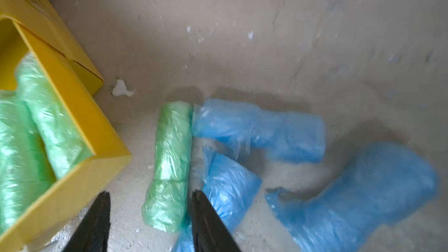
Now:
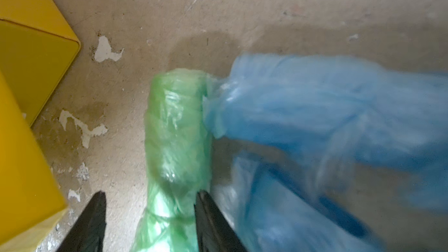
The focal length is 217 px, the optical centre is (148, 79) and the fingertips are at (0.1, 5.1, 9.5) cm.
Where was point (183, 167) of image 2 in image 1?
[178, 151]
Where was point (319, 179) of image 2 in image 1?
[238, 151]
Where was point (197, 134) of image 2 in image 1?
[186, 134]
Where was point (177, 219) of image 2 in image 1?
[173, 181]
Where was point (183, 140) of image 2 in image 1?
[179, 137]
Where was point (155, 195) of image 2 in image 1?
[161, 168]
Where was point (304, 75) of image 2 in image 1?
[233, 108]
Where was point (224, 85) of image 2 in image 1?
[202, 108]
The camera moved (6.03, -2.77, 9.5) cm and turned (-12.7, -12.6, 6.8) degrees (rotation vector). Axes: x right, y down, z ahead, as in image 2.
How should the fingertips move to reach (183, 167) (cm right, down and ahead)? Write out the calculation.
Same point in image 1: (178, 151)
Lens distortion: small
With the camera's turn undone = (178, 151) rotated by (12.7, 12.6, -6.8) degrees = (232, 96)
Disparity in y = 96 - 167 = -71 px
Pixels from centre = 96 - 79 = 17 px
Depth = (focal length * move down - pixels from centre * move ahead) / disparity = (217 * (-2.77) - 17 * 9.5) / (-71) = (-601.09 - 161.5) / (-71) = -762.59 / (-71) = 10.7 cm
Right of the camera ≈ 1.7 cm
Down from the camera ≈ 4.1 cm
Offset = (right, down, depth) - fingertips = (1.7, 4.1, 10.7) - (0.1, 5.1, 9.5) = (1.6, -1.0, 1.2) cm
Is that point where the fingertips would close? no
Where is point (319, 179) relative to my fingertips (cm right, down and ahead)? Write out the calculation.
Same point in image 1: (238, 151)
Lens distortion: small
With the camera's turn undone = (238, 151) rotated by (12.7, 12.6, -6.8) degrees = (301, 91)
Disparity in y = 91 - 179 = -88 px
Pixels from centre = 91 - 79 = 12 px
Depth = (focal length * move down - pixels from centre * move ahead) / disparity = (217 * (-2.77) - 12 * 9.5) / (-88) = (-601.09 - 114) / (-88) = -715.09 / (-88) = 8.1 cm
Right of the camera ≈ 6.4 cm
Down from the camera ≈ 3.5 cm
Offset = (right, down, depth) - fingertips = (6.4, 3.5, 8.1) - (0.1, 5.1, 9.5) = (6.3, -1.6, -1.4) cm
Is that point where the fingertips would close? no
